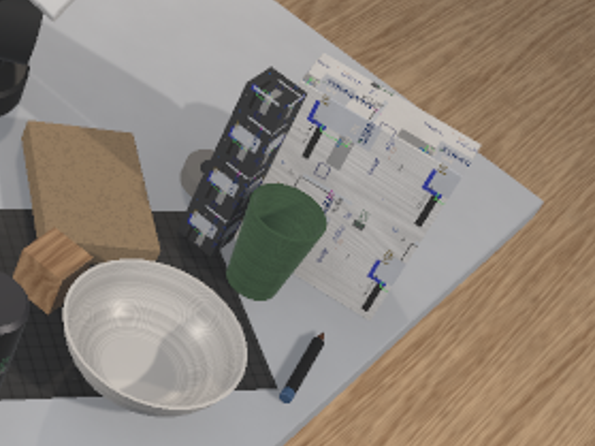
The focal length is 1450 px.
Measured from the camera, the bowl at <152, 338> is 1.27 metres away.
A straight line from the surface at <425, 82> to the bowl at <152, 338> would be 1.69 metres long.
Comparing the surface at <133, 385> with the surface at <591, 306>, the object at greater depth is the surface at <591, 306>.
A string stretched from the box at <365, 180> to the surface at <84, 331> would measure 0.29 metres.
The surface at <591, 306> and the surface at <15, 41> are 1.48 metres apart.
